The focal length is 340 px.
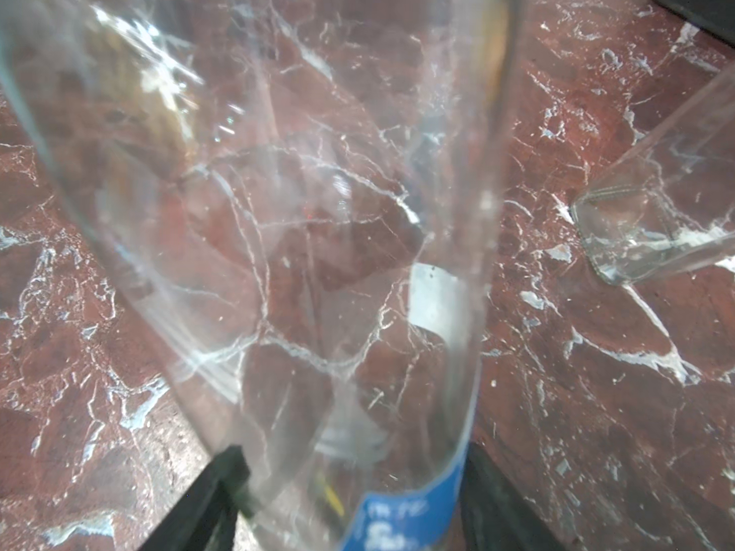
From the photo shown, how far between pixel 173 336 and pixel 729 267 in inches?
11.85

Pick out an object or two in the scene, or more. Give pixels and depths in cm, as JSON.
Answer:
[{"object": "marble table", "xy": [29, 284], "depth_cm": 17.6}]

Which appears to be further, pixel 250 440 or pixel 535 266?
pixel 535 266

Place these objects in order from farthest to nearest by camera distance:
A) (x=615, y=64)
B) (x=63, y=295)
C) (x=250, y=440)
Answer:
(x=615, y=64), (x=63, y=295), (x=250, y=440)

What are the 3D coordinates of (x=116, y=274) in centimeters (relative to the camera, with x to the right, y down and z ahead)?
(-13.9, 0.0, 18.0)

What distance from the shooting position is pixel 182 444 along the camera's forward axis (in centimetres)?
16.0

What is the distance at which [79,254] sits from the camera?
18.2cm

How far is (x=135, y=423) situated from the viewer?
16.1cm

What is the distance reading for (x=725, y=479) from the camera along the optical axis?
17.0cm

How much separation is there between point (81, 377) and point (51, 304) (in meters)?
0.044

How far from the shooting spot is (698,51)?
0.245 metres

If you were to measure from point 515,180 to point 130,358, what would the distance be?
0.234m

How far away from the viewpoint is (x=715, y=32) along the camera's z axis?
0.803 feet

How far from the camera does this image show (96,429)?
0.159 metres

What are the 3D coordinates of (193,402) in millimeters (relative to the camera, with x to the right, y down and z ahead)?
(-86, 58, 163)

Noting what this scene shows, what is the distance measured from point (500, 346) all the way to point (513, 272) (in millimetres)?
39

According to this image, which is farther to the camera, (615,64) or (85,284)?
(615,64)

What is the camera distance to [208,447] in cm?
16.0
